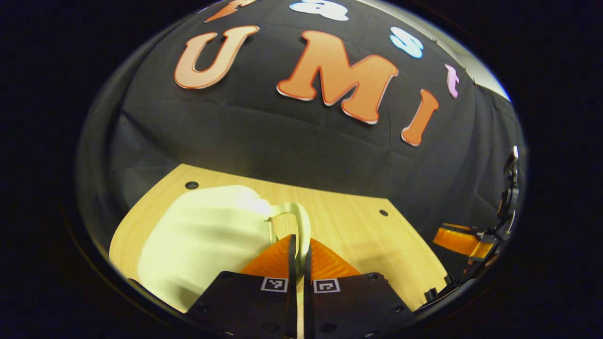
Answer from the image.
Operator: At what distance from the camera does the surface at [327, 192] appear (cm)? Format: JSON
Robot: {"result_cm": 67.9}
Operator: How far is the surface at [204, 170] to the surface at [398, 98] (cm)? Format: JSON
Robot: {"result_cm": 88.1}
Operator: Depth check: is the surface at [247, 177] in front of the surface at [249, 117] from the camera's point of view? Format: JSON
Robot: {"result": false}
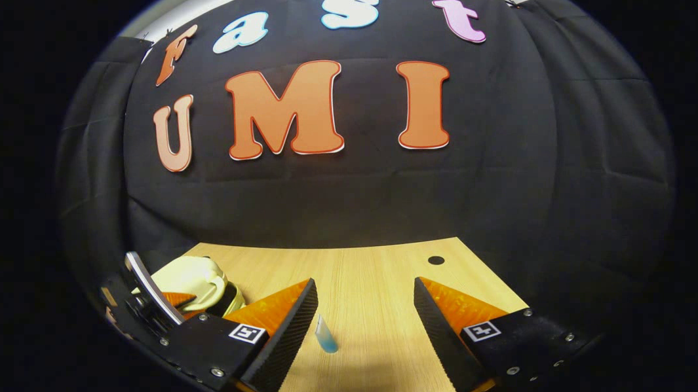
Operator: At what distance from the camera does the surface at [290, 78] appear (cm)? Format: JSON
Robot: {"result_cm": 48.2}
Operator: How far is the surface at [271, 126] to the surface at [420, 78] (cm)? Format: JSON
Robot: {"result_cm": 42.5}
Operator: Depth check: is the surface at [208, 165] in front of the surface at [402, 249] from the camera's point of view? Format: JSON
Robot: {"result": true}
